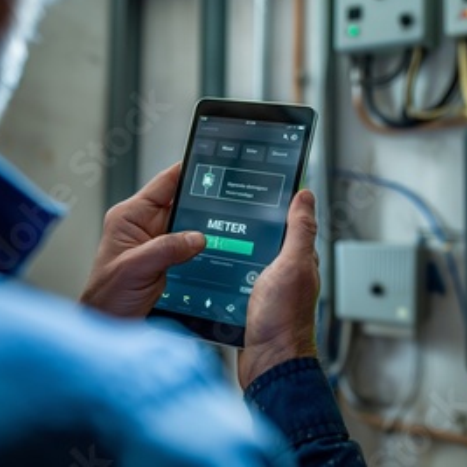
Estimate how far from the lens the smartphone located at (x=233, y=209) is.
About 45.7cm.
The spot at pixel (x=116, y=230): less than 30cm from camera?
No.
Camera distance of the wall-mounted junction box located at (x=378, y=282)?
About 76.1cm.
Please determine whether the spot at pixel (x=292, y=350) is closer to the camera than the spot at pixel (x=7, y=18).
Yes.
What is the depth value of the spot at pixel (x=415, y=21)?
About 73.0cm.
What distance is there between the smartphone located at (x=233, y=209) and the wall-mounted junction box located at (x=378, y=282)?
About 33.7cm.
